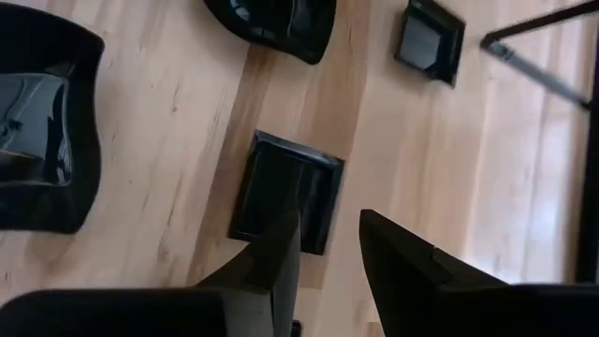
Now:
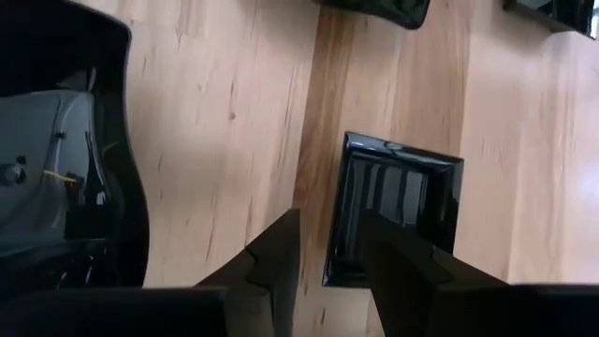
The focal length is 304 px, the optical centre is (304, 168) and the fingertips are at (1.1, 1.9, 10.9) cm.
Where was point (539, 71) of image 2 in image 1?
[418, 104]
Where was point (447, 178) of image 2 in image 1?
[335, 174]
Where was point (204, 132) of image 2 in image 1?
[151, 118]
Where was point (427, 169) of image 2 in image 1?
[319, 165]
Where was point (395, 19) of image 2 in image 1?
[301, 56]
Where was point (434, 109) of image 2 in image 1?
[333, 123]
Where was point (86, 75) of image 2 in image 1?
[69, 66]
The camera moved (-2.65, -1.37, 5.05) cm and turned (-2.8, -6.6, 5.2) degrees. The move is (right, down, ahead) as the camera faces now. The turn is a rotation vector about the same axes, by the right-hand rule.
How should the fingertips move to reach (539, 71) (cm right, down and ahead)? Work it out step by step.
Same point in image 1: (418, 104)
Lens distortion: small
Without the rotation = (418, 104) rotated by (2.8, 6.6, -5.2) degrees = (454, 72)
Disparity in x = 454 - 539 = -85 px
Pixels from centre = 454 - 304 = 150 px
Depth = (focal length * move right - pixels from centre * move ahead) / disparity = (304 * (-2.65) - 150 * 5.05) / (-85) = (-805.6 - 757.5) / (-85) = -1563.1 / (-85) = 18.4 cm
Right of the camera: about 14.5 cm
Down from the camera: about -6.0 cm
Offset = (right, down, depth) - fingertips = (14.5, -6.0, 18.4) - (1.1, 1.9, 10.9) = (13.4, -7.9, 7.5) cm
Between the fingers? no
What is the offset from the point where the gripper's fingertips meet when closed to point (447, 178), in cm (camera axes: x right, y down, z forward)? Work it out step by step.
Same point in image 1: (335, 174)
Lens distortion: small
Without the rotation = (335, 174) rotated by (2.8, 6.6, -5.2) degrees = (371, 155)
Disparity in x = 371 - 447 = -76 px
Pixels from centre = 371 - 304 = 67 px
Depth = (focal length * move right - pixels from centre * move ahead) / disparity = (304 * (-2.65) - 67 * 5.05) / (-76) = (-805.6 - 338.35) / (-76) = -1143.95 / (-76) = 15.1 cm
Right of the camera = (x - centre x) * depth / focal length = (447 - 304) * 15.1 / 304 = 7.1 cm
Down from the camera = (y - centre y) * depth / focal length = (178 - 168) * 15.1 / 304 = 0.5 cm
Offset = (right, down, depth) - fingertips = (7.1, 0.5, 15.1) - (1.1, 1.9, 10.9) = (6.0, -1.4, 4.2) cm
Between the fingers? no
